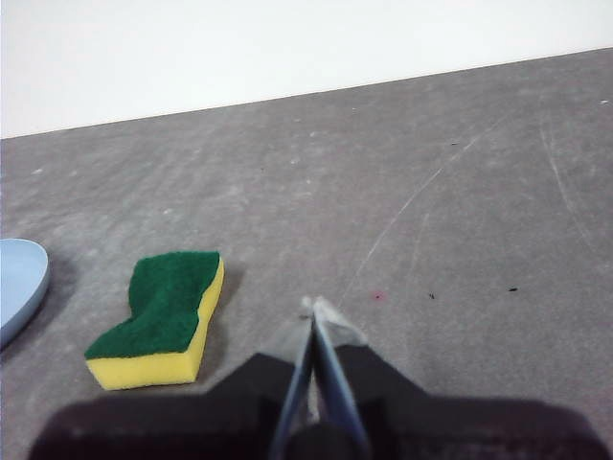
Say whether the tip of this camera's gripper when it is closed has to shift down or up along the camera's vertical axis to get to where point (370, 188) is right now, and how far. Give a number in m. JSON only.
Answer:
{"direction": "up", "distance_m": 0.068}

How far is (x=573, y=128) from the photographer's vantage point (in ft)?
1.560

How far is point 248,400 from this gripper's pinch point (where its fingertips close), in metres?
0.077

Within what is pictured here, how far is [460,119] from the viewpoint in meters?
0.551

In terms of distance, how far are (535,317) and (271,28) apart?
0.626m

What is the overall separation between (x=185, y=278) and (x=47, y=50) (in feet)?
2.271

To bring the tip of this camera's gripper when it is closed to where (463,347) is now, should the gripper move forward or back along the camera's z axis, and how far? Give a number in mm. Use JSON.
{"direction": "forward", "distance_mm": 127}

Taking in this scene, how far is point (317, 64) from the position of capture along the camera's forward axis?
74.2 cm

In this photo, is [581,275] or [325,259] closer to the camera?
[581,275]

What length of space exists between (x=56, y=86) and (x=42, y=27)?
103 mm

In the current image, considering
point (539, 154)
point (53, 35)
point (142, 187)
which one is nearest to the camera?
point (539, 154)

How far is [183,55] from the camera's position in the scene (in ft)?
2.475

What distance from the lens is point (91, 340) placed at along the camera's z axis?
32.4 centimetres

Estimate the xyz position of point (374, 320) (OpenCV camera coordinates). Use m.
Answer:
(0.041, 0.062, 0.290)

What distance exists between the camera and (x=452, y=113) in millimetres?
572

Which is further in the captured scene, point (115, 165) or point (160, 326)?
point (115, 165)

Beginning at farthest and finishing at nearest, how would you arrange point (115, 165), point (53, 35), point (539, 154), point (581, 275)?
point (53, 35) > point (115, 165) > point (539, 154) > point (581, 275)

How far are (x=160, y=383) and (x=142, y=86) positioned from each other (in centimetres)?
67.0

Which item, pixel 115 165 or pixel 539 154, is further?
pixel 115 165

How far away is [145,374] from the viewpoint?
0.259 m

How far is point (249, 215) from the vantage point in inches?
17.34

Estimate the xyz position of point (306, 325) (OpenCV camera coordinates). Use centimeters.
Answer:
(-0.2, 2.5, 11.1)

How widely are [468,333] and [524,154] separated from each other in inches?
10.03

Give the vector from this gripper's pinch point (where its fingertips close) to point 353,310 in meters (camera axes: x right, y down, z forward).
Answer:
(0.028, 0.032, 0.168)

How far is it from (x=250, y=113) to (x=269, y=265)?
0.441 meters

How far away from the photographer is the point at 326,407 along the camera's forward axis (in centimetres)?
10.7

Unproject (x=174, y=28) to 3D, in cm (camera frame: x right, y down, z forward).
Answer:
(-23.4, -33.8, 73.1)
